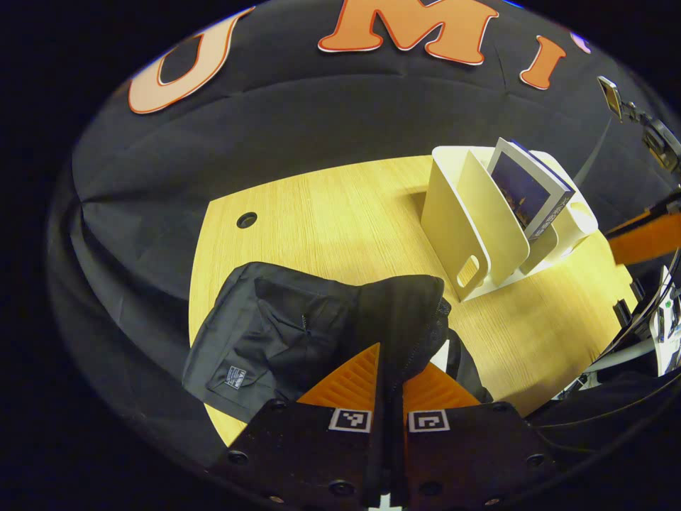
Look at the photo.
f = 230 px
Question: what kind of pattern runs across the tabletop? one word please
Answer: woodgrain

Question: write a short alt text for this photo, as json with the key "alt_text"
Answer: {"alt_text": "a gripper with orange fingers holding a black fabric item over a wooden table, with a white book holder nearby"}

Question: When you look at this photo, can you tell me which of the two, the wooden table seen at (328, 220) or the schoolbag seen at (300, 326), is positioned farther away from the camera that took it?
Answer: wooden table

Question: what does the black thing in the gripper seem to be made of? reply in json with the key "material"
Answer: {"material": "fabric"}

Question: How far away does pixel (506, 180) sit from the point where this was shot (m)? Digits only.
Answer: 0.301

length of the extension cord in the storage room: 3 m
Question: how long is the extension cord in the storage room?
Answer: the extension cord in the storage room is 3 m long.

